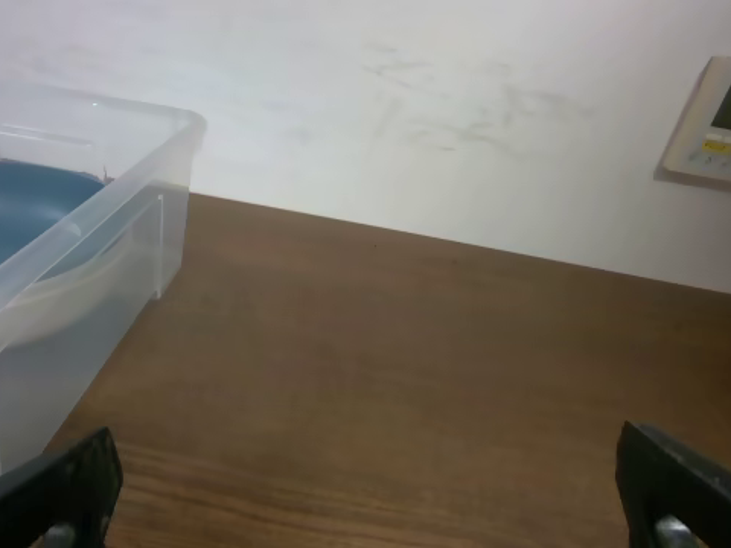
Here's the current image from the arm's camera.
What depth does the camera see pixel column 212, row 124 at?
583 mm.
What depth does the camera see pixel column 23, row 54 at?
555 mm.
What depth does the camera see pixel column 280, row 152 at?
595 mm.
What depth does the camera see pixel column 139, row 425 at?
297 mm.
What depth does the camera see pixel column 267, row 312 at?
424 mm.
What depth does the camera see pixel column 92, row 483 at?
86 mm.
